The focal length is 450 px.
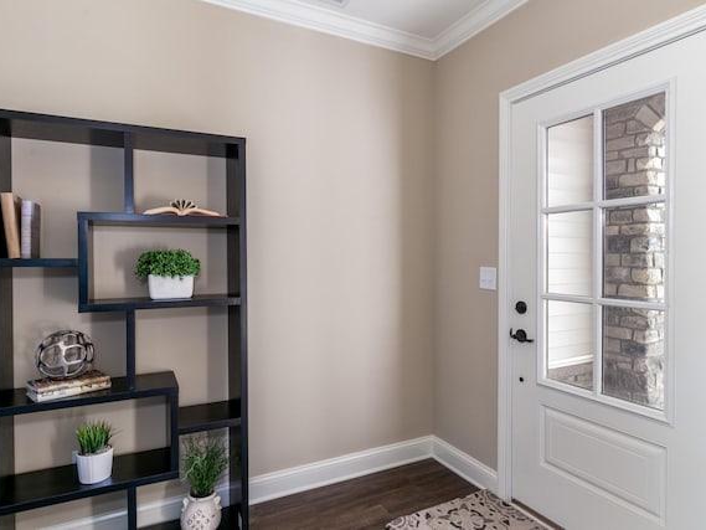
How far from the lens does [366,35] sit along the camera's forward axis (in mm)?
2606

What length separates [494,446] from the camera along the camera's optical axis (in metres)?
2.39

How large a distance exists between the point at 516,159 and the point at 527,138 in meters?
0.11

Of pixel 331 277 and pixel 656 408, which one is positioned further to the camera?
pixel 331 277

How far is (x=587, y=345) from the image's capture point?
1.90 metres

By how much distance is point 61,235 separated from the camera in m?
1.99

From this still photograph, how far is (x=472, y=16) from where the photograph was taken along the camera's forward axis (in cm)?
244

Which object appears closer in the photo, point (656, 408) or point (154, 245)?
point (656, 408)

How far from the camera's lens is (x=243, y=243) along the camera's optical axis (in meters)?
1.99

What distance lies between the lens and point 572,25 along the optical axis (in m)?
1.93

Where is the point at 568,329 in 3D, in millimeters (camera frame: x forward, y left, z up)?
(2005, -988, -295)

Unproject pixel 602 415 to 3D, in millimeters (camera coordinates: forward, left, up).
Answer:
(1830, -1045, -629)

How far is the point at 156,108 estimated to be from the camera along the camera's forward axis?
7.07ft

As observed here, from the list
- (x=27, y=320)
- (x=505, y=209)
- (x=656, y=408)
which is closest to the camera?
(x=656, y=408)

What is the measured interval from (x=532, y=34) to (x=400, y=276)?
58.0 inches

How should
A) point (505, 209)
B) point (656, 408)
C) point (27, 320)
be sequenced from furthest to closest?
point (505, 209) → point (27, 320) → point (656, 408)

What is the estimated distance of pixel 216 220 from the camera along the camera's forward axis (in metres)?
1.96

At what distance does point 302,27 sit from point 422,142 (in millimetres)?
964

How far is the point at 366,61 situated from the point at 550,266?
1.59m

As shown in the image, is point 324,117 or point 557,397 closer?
point 557,397

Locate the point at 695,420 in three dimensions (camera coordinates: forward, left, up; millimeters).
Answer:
(1520, -1202, -544)

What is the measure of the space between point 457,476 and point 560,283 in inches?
52.8

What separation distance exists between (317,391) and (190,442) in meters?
0.69
